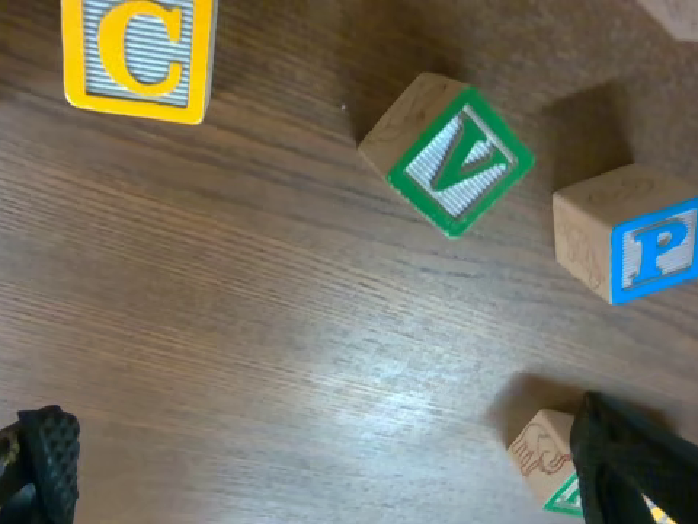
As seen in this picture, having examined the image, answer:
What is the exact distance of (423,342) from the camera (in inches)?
7.48

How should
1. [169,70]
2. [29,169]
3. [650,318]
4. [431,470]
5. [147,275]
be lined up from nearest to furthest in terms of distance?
[169,70] < [29,169] < [147,275] < [650,318] < [431,470]

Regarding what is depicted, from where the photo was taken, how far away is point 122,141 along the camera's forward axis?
13.2 cm

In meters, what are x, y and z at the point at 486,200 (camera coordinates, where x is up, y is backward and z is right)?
(0.017, -0.131, 0.037)

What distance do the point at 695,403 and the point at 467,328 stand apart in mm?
138

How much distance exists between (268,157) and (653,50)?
4.88 inches

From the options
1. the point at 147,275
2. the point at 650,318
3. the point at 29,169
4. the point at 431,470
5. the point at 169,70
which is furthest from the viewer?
the point at 431,470

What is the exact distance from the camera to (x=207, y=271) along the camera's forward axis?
0.16m

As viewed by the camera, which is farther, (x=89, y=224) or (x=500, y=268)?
(x=500, y=268)

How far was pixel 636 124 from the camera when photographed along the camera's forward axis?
16.3 centimetres

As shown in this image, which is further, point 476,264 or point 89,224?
point 476,264

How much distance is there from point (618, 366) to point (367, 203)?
14.4cm

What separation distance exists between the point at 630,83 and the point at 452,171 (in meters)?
0.08

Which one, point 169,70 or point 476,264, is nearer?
point 169,70

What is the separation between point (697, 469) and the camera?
2.63 inches

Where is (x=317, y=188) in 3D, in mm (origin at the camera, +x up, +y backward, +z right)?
(24, -151, -10)

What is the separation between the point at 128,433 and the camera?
18.3cm

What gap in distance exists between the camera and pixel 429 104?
0.12 meters

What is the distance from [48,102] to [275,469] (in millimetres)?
168

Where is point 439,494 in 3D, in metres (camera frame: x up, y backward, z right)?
(-0.116, -0.238, 0.045)

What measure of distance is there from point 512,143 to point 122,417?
16.8cm

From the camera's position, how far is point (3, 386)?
161 mm

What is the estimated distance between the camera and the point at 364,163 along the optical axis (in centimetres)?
15.1
